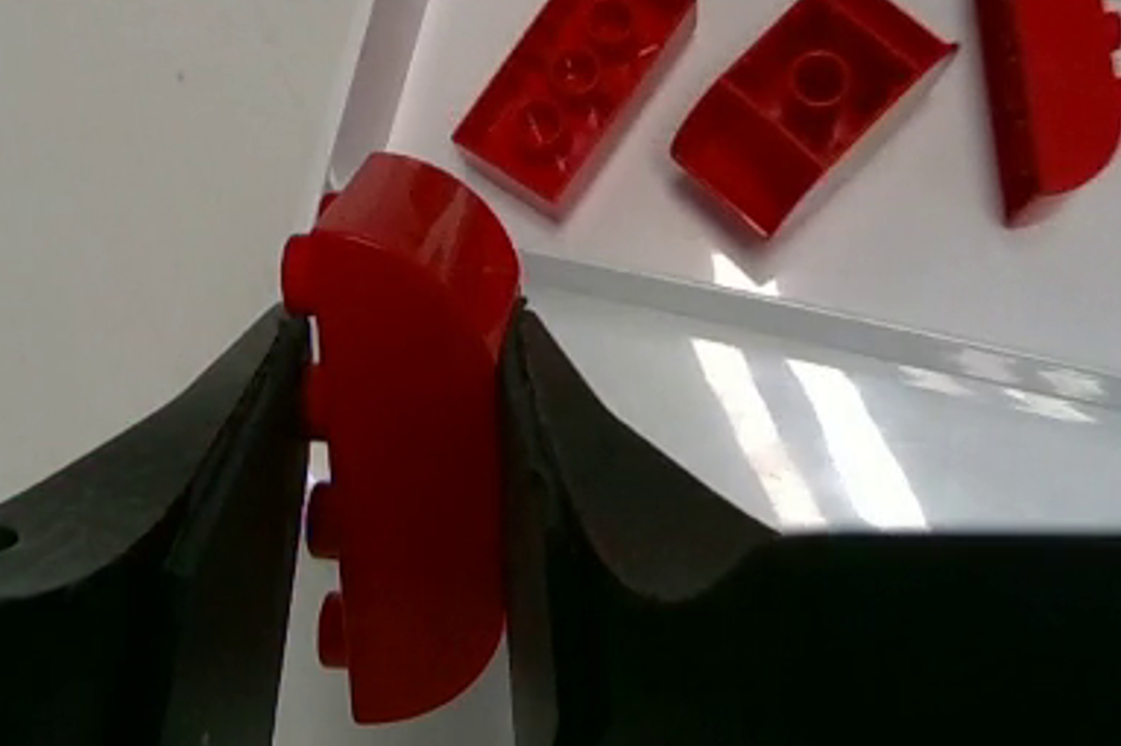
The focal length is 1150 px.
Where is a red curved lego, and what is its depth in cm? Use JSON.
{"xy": [402, 469], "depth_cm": 13.1}
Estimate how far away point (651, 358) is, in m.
0.288
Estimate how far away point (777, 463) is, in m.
0.276
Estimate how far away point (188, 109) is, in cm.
33.5
